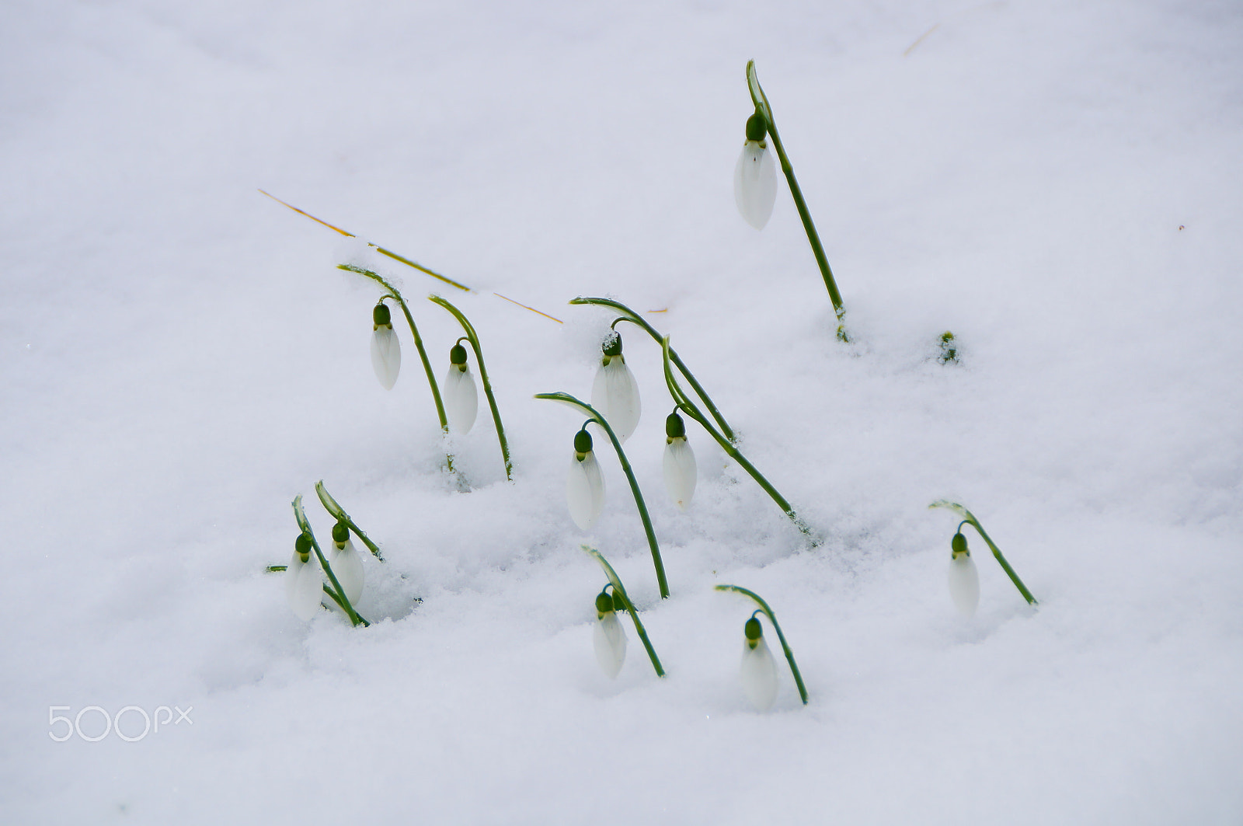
Prompt: Can you see whether pixel (1199, 646) or the tall snowdrop stem at (797, 194) is farther from the camera?
Response: Farther: the tall snowdrop stem at (797, 194)

Prompt: How far does pixel (1095, 612) lie from the point of view of this shot? Report lengths in cm.
Response: About 23.7 cm.

Prompt: Which is the closer of the two, the drooping white bloom at (617, 391) or pixel (272, 373)?
Response: The drooping white bloom at (617, 391) is closer.

